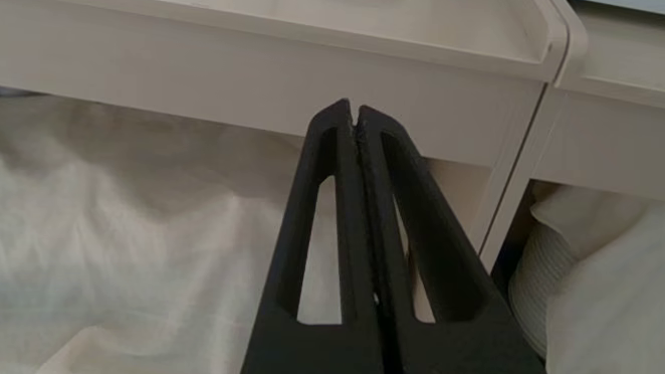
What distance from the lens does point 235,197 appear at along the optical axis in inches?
30.19

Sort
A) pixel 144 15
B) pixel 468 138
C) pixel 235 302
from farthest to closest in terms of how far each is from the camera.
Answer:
pixel 235 302 > pixel 468 138 > pixel 144 15

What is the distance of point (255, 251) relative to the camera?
30.30 inches

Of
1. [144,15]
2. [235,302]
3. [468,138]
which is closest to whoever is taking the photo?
[144,15]

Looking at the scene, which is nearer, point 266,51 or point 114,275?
point 266,51

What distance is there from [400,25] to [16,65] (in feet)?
1.07

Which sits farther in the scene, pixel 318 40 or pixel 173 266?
pixel 173 266

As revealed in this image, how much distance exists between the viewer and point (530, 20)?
54.9 centimetres

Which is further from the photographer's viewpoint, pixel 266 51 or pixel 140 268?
pixel 140 268

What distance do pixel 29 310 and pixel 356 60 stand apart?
564mm

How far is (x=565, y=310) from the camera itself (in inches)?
31.73

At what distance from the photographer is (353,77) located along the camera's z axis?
1.741 ft

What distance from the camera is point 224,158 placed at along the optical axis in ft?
2.66

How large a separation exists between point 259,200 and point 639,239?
42.8 cm

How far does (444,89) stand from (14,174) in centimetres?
54.6

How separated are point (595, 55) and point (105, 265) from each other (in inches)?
23.10

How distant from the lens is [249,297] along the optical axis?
2.461 ft

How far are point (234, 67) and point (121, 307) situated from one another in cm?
41.4

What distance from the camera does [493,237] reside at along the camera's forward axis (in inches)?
24.88

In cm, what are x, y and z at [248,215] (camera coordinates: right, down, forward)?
(-9.9, 3.2, 76.7)

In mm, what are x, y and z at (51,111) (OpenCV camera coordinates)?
(-362, -99, 824)

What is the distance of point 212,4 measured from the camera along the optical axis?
504 mm

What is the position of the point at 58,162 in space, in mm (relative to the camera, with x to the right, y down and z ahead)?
(-332, -31, 779)
